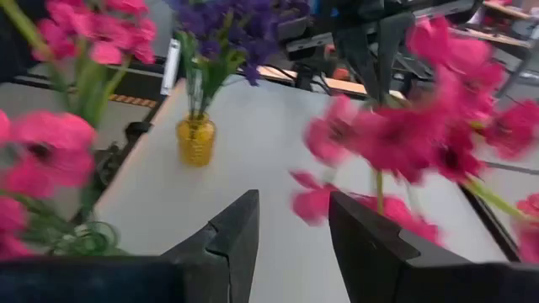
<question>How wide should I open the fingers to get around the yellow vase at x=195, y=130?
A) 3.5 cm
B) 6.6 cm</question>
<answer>B</answer>
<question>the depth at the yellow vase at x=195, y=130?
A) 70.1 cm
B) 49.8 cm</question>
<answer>B</answer>
